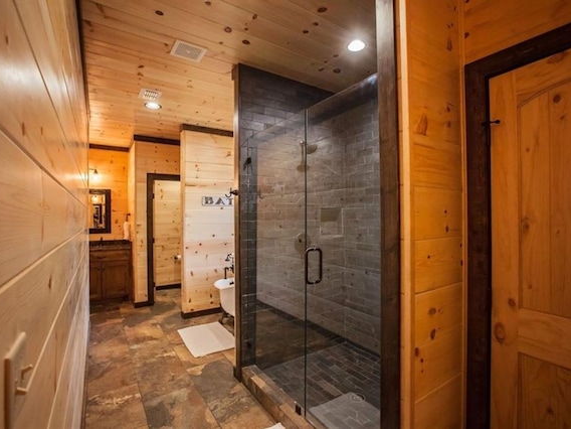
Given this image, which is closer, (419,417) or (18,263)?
(18,263)

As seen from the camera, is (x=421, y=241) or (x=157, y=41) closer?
(x=421, y=241)

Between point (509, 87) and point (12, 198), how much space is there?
1666 millimetres

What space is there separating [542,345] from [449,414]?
0.50m

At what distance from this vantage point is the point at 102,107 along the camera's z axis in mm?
3524

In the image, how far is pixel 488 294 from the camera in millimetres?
1268

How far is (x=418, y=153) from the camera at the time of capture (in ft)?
3.77

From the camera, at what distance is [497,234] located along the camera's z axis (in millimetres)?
1247

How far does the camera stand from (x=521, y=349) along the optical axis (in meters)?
1.17

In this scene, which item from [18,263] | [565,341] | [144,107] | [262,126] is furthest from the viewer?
[144,107]

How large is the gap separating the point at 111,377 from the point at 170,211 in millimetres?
3167

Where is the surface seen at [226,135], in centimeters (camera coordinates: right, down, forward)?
(-90, -123, 449)

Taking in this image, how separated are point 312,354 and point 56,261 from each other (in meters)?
2.60

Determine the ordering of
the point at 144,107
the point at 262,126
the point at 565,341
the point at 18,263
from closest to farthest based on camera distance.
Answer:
1. the point at 18,263
2. the point at 565,341
3. the point at 262,126
4. the point at 144,107

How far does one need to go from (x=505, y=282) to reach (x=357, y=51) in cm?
204

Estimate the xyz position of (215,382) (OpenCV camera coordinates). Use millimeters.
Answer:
(-625, 1515, 2614)

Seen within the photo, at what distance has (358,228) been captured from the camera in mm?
2991

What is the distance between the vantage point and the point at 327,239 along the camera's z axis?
3062mm

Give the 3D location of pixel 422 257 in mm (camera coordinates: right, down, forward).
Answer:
(573, 177, 1158)

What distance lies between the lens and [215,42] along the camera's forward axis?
2.24 m

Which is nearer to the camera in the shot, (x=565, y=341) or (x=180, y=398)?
(x=565, y=341)

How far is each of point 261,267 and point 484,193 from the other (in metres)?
1.97

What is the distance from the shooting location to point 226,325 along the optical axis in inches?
154
